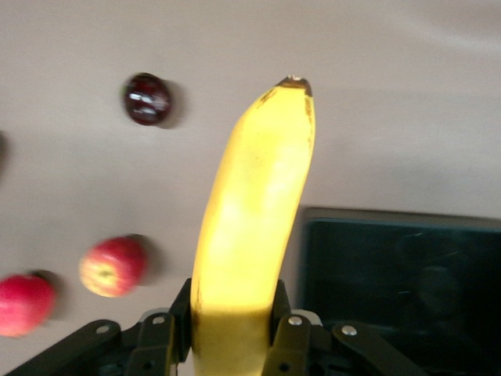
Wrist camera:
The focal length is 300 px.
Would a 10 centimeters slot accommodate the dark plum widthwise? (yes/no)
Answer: Yes.
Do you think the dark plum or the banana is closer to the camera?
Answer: The banana.
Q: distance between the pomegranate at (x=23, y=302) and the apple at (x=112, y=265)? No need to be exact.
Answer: 14 centimeters.
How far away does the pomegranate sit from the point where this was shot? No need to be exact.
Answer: 39 centimeters.
